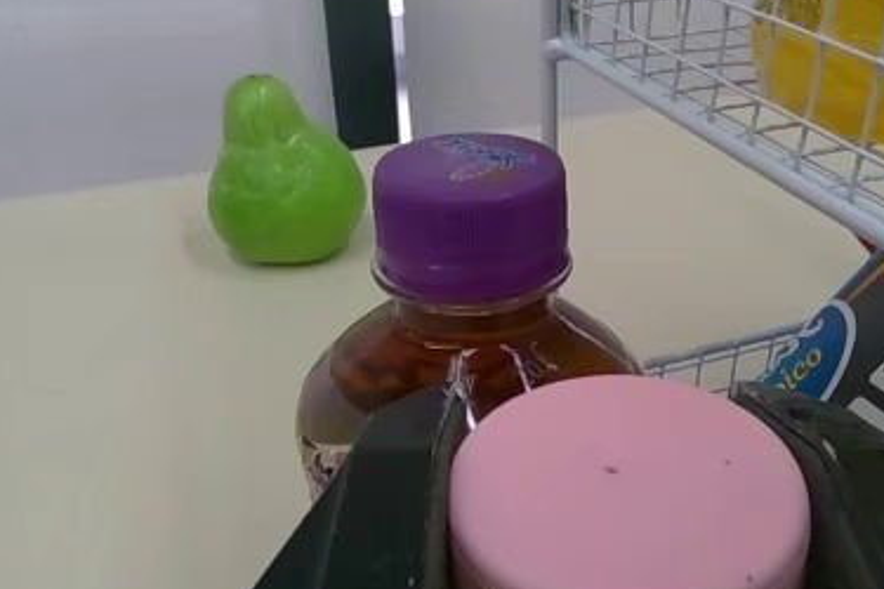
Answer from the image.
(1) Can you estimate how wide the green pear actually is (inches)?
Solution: 2.6 in
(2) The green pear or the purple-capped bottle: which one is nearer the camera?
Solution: the purple-capped bottle
